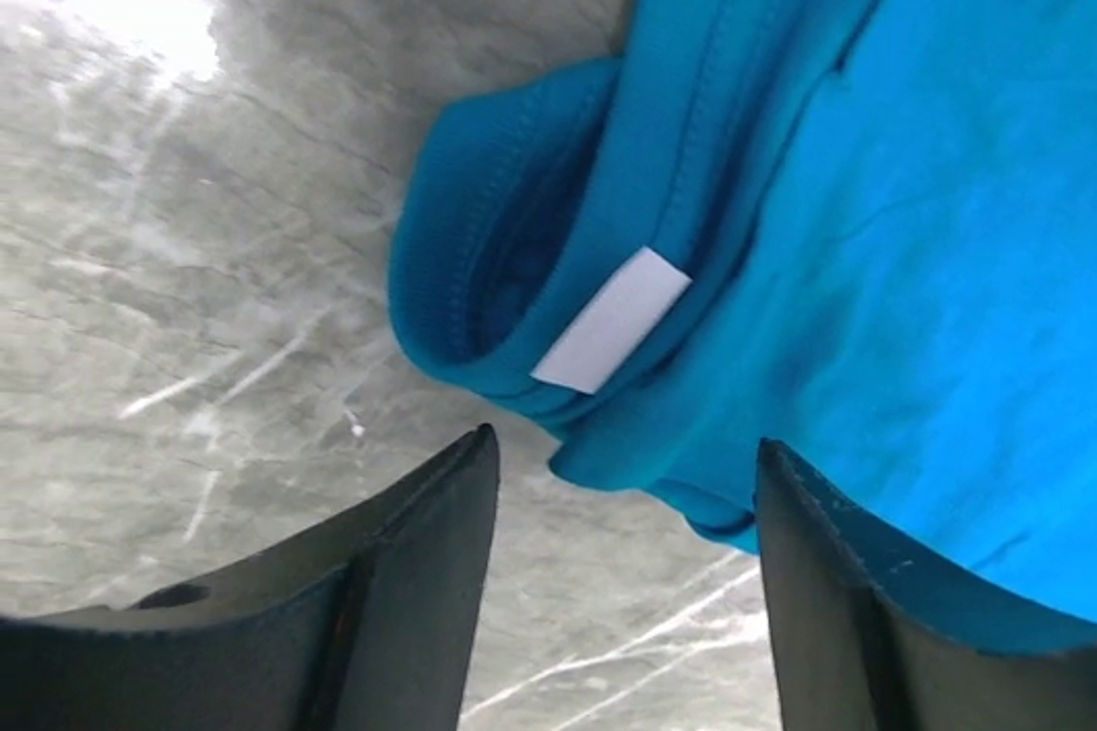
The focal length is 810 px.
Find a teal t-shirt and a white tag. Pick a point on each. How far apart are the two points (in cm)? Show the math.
Teal t-shirt: at (961, 124), depth ≈ 14.6 cm
White tag: at (645, 288), depth ≈ 13.4 cm
Offset across the image ≈ 6.5 cm
Depth offset = 14.6 - 13.4 = 1.2 cm
Distance = √(offset across the image² + depth offset²) = √(6.5² + 1.2²) = 6.6 cm
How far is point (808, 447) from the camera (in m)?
0.18
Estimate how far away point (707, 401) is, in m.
0.15
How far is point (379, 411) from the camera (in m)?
0.16
